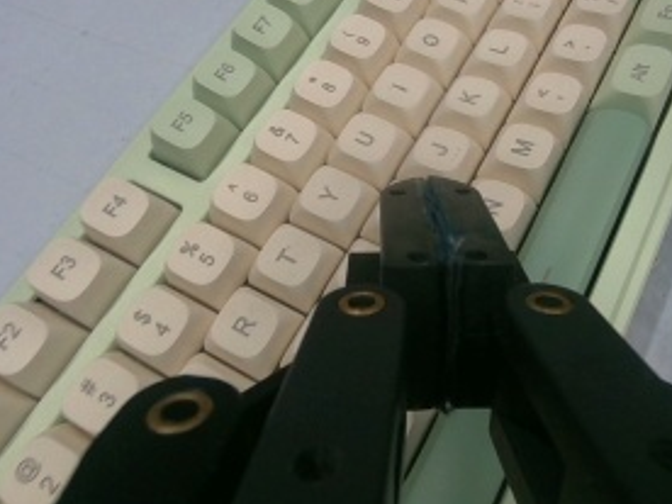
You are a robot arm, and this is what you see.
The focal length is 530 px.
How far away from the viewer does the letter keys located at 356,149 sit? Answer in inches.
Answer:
5.4in
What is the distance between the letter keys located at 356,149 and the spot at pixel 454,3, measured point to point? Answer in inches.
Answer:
2.3in
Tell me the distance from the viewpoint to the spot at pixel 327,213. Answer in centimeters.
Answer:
13.2cm
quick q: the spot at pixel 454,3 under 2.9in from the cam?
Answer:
No
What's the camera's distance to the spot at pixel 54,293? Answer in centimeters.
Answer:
13.2cm
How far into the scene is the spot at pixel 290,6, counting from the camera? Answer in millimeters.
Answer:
160mm
